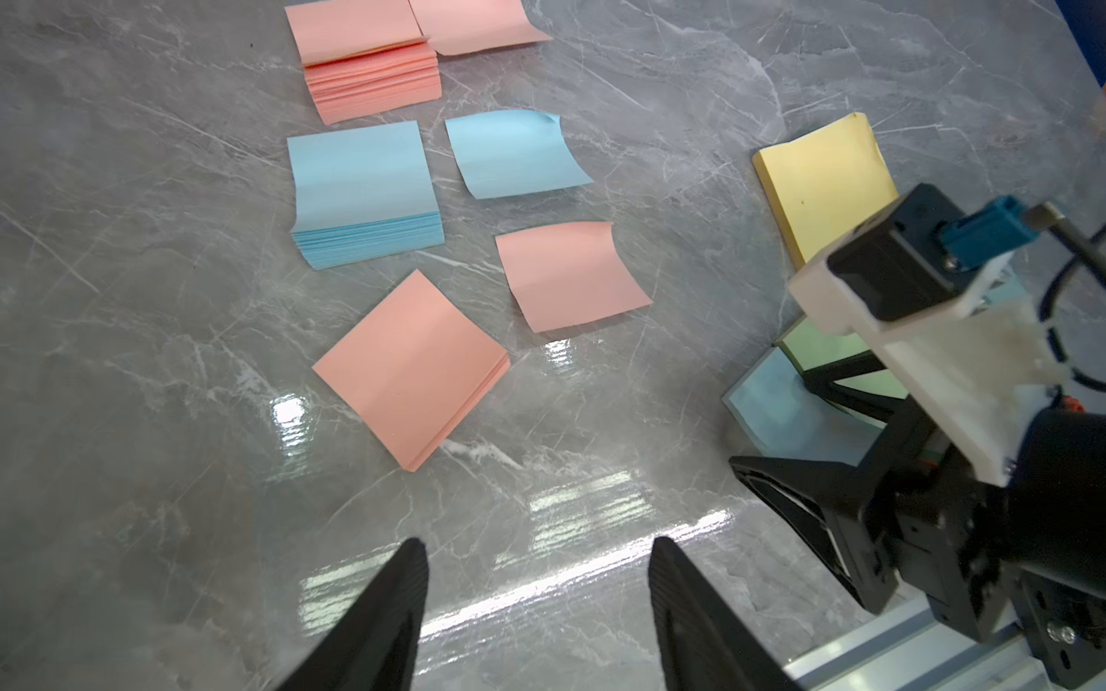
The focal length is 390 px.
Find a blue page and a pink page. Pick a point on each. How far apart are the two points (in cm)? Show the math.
Blue page: pixel (512, 152), depth ≈ 25.9 cm
Pink page: pixel (570, 279), depth ≈ 24.6 cm
Difference across the image ≈ 9.0 cm
Depth difference = 25.9 − 24.6 = 1.3 cm
Total distance = √(difference across the image² + depth difference²) = √(9.0² + 1.3²) = 9.1 cm
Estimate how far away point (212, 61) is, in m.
0.238
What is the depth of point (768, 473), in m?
0.193
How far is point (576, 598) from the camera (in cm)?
21.6
